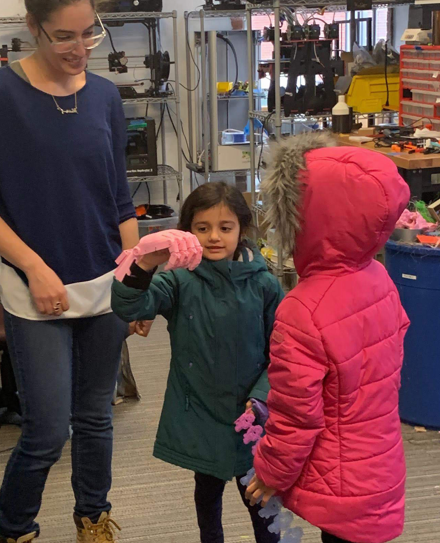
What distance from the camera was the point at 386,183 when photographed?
4.96ft

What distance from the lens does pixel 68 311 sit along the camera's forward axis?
73.4 inches

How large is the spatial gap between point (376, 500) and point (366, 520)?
4 cm

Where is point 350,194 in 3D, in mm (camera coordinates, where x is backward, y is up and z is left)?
(-1510, 138, -236)

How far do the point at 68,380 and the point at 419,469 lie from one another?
4.71ft

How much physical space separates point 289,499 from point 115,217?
0.78 m

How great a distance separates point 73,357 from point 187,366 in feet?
0.95

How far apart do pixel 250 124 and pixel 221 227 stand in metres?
3.20

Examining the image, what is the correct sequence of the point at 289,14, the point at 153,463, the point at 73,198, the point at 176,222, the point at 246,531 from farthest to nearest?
the point at 176,222 > the point at 289,14 > the point at 153,463 > the point at 246,531 > the point at 73,198

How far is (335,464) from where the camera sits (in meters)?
1.56

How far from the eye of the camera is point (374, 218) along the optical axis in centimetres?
152

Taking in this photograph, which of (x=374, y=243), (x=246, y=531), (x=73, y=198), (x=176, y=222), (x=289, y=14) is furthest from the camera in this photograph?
(x=176, y=222)

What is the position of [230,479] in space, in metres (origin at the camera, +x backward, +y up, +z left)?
(-1.89, -0.48, -0.02)

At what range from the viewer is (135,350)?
13.6ft

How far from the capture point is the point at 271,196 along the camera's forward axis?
155 centimetres

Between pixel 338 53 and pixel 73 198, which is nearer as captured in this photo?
pixel 73 198

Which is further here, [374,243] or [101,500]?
[101,500]

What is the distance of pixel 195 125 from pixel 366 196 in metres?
4.49

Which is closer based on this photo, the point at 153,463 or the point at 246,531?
the point at 246,531

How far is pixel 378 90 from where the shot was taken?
4547mm

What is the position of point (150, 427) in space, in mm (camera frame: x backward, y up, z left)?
(-3185, -608, 272)

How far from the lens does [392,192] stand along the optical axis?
152cm

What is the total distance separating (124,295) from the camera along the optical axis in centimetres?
169
